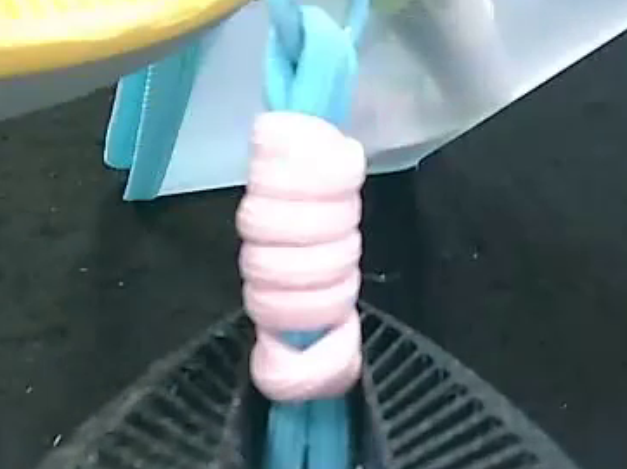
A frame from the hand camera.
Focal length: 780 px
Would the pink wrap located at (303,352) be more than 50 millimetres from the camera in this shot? yes
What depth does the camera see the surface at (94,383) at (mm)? 243 millimetres
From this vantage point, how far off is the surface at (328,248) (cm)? 10.8 centimetres
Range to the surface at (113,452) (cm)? 9.6 centimetres
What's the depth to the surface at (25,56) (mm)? 104 millimetres
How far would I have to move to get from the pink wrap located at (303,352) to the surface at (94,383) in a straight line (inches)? 5.9 inches
